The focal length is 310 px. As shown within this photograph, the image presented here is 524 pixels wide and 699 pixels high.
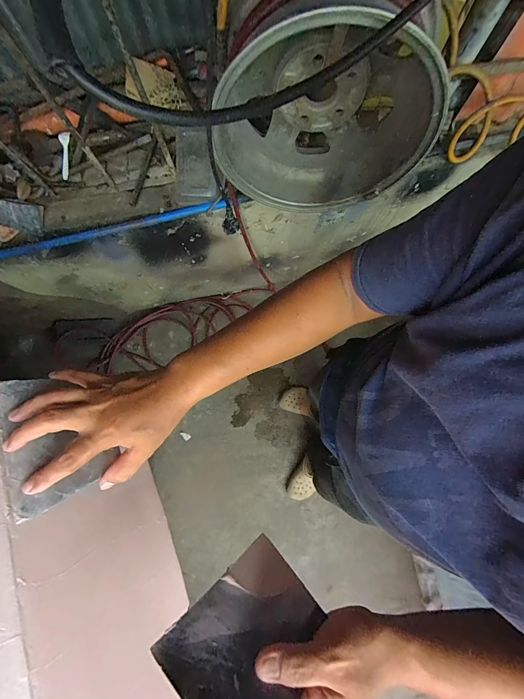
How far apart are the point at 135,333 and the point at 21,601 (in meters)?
1.313

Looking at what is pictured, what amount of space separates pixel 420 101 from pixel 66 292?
1218 mm

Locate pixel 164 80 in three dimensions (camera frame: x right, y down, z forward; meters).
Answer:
(-0.221, -0.613, 0.694)

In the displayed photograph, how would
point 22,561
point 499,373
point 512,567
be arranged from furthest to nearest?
point 22,561
point 512,567
point 499,373

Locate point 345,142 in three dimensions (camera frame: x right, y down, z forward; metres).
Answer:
(0.190, -0.470, 0.695)

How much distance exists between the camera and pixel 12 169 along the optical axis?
735 mm

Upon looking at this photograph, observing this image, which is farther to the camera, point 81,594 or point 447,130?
point 447,130

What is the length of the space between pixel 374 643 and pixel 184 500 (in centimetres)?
135.4

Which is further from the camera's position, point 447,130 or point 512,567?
point 447,130

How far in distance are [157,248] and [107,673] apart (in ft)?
3.084

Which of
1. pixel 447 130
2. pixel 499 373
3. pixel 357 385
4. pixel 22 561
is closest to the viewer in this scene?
pixel 499 373

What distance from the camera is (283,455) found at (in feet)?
4.746

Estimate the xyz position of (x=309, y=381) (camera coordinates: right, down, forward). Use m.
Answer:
(0.225, 0.148, 1.469)

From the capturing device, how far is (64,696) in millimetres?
270

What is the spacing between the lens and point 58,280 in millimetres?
1058

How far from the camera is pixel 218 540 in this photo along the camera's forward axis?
142.5cm

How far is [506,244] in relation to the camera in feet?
0.660

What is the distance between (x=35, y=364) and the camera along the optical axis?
1.528 meters

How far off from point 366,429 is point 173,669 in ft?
0.890

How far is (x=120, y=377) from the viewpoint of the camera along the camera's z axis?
357mm

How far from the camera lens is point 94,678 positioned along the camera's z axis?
293mm

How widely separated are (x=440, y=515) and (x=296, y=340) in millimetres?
228

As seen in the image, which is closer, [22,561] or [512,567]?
[512,567]
